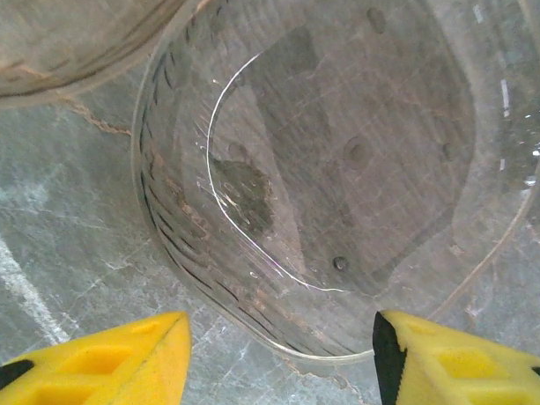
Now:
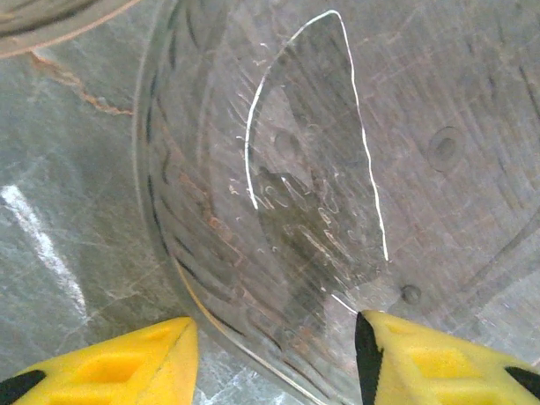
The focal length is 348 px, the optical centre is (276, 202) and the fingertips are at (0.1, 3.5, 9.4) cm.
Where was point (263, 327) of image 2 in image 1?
[229, 288]
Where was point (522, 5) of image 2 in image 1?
[402, 51]
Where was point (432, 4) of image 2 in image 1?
[337, 52]
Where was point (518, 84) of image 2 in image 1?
[407, 104]
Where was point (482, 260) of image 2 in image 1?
[396, 237]
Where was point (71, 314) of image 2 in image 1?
[80, 281]
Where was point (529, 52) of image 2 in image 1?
[412, 83]
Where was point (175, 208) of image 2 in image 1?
[160, 197]
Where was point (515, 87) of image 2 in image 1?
[405, 107]
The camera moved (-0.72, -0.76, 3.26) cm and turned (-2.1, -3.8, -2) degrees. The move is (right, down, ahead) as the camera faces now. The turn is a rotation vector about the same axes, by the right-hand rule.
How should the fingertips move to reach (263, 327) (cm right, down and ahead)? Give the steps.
Match in image 1: (229, 288)
Lens distortion: small
Corrected for the turn = (229, 288) rotated by (2.1, 3.8, 2) degrees = (250, 273)
Shift in y = 273 - 327 = -54 px
Pixels from centre = 273 - 202 = 71 px
Depth = (focal length × move down - pixels from centre × move ahead) / shift = (348 × (-0.76) - 71 × 3.26) / (-54) = (-264.48 - 231.46) / (-54) = -495.94 / (-54) = 9.2 cm
Right of the camera = (x - centre x) × depth / focal length = (263 - 276) × 9.2 / 348 = -0.3 cm
Down from the camera = (y - centre y) × depth / focal length = (327 - 202) × 9.2 / 348 = 3.3 cm
Offset = (right, down, depth) - fingertips = (-0.3, 3.3, 9.2) - (0.1, 3.5, 9.4) = (-0.4, -0.2, -0.2) cm
If I closed now, would that point be between the fingertips? yes
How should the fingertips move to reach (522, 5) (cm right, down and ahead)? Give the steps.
Match in image 1: (402, 51)
Lens distortion: small
Corrected for the turn = (402, 51) rotated by (2.1, 3.8, 2) degrees = (437, 36)
Shift in x = 437 - 522 = -85 px
Pixels from centre = 437 - 276 = 161 px
Depth = (focal length × move right - pixels from centre × move ahead) / shift = (348 × (-0.72) - 161 × 3.26) / (-85) = (-250.56 - 524.86) / (-85) = -775.42 / (-85) = 9.1 cm
Right of the camera = (x - centre x) × depth / focal length = (522 - 276) × 9.1 / 348 = 6.4 cm
Down from the camera = (y - centre y) × depth / focal length = (5 - 202) × 9.1 / 348 = -5.2 cm
Offset = (right, down, depth) - fingertips = (6.4, -5.2, 9.1) - (0.1, 3.5, 9.4) = (6.3, -8.7, -0.3) cm
If I closed now, would that point be between the fingertips? no
